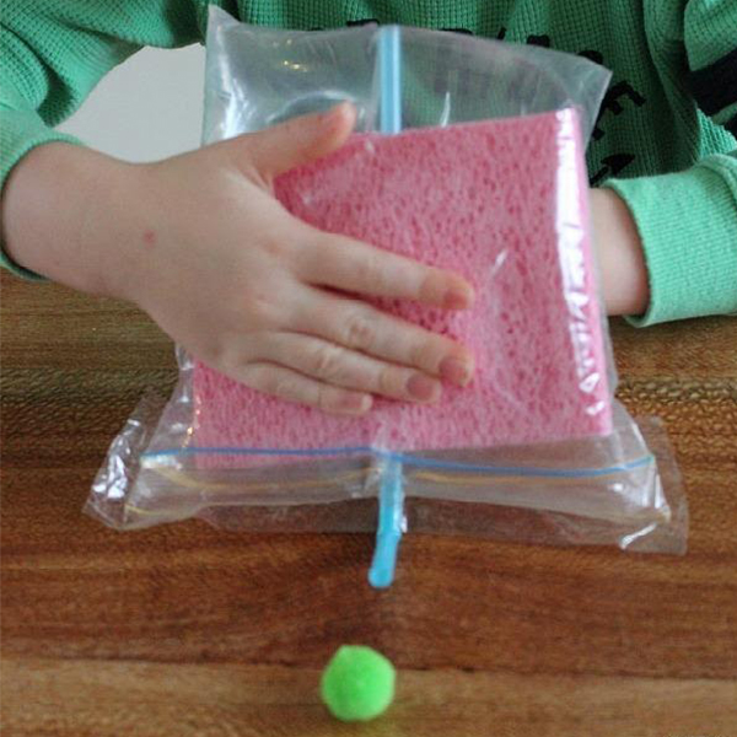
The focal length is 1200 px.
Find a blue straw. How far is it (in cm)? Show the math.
Position in the image: (393, 463)
Opposite edges: (383, 586), (388, 26)
Size in pixels = sqrt((388 - 383)**2 + (586 - 26)**2) = 560 px
Actual size ~ 19.5 cm
Distance from the camera = focal length * actual size / size in pixels = 1200 * 19.5 / 560 = 41.8 cm
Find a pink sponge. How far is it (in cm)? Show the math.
Position in the image: (473, 235)
Opposite edges: (248, 463), (580, 139)
Size in pixels = sqrt((580 - 248)**2 + (463 - 139)**2) = 464 px
Actual size ~ 15.6 cm
Distance from the camera = focal length * actual size / size in pixels = 1200 * 15.6 / 464 = 40.3 cm
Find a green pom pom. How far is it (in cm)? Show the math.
Position in the image: (358, 683)
Opposite edges: (345, 720), (370, 647)
Size in pixels = sqrt((370 - 345)**2 + (720 - 647)**2) = 77 px
Actual size ~ 2.3 cm
Distance from the camera = focal length * actual size / size in pixels = 1200 * 2.3 / 77 = 35.8 cm
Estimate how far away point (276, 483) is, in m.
0.430
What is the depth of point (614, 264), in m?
0.491
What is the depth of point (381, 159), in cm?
40.7
